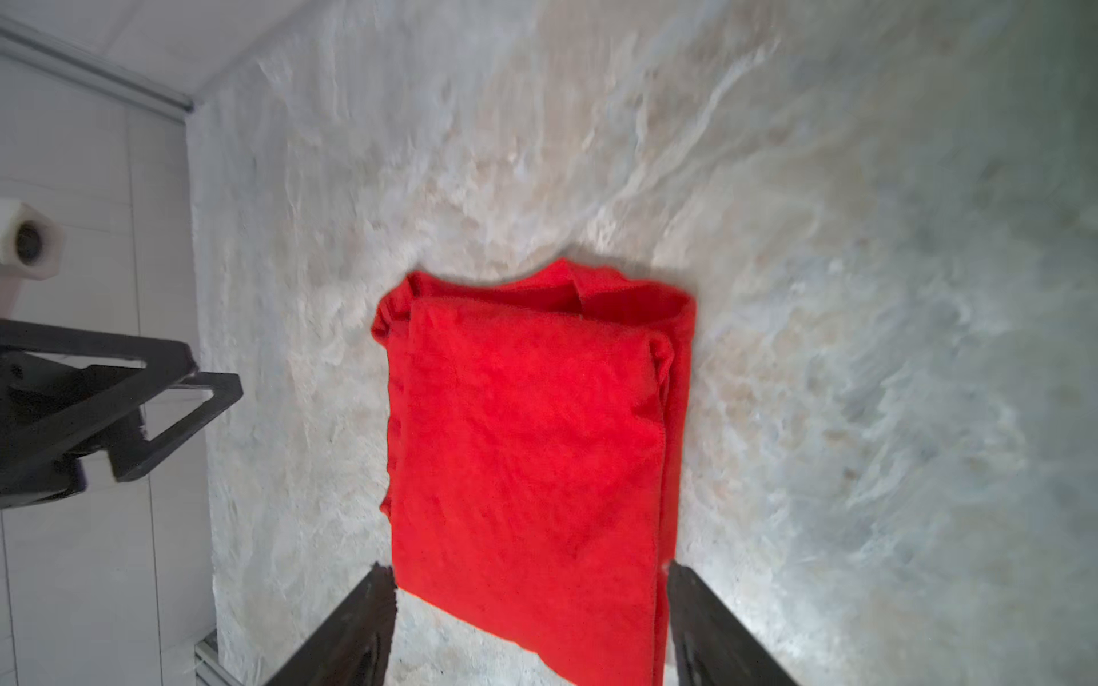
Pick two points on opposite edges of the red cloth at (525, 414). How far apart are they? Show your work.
Physical span ~ 23.0 cm
Endpoints: (506, 638), (538, 273)
Span in pixels = sqrt((538 - 506)**2 + (638 - 273)**2) = 366 px
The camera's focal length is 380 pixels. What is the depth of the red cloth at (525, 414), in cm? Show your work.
Depth = focal length * physical span / span in pixels = 380 * 23.0 / 366 = 23.9 cm
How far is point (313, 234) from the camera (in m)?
0.387
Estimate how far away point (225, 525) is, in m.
0.531
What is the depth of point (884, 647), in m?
0.176
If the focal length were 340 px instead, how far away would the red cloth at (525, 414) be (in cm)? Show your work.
Depth = focal length * physical span / span in pixels = 340 * 23.0 / 366 = 21.4 cm
